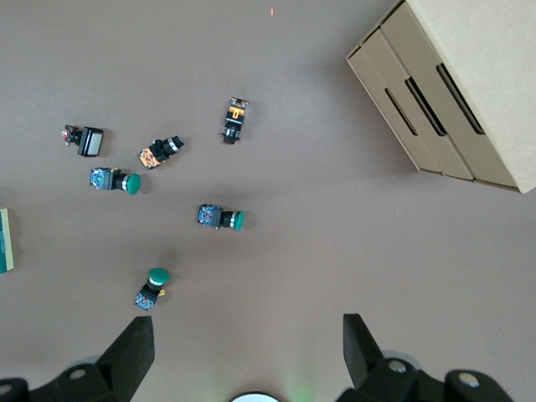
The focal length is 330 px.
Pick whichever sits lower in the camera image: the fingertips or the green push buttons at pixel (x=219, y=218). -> the fingertips
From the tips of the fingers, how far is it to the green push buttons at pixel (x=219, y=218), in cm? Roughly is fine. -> 43
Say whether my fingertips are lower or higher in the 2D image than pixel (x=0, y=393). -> higher
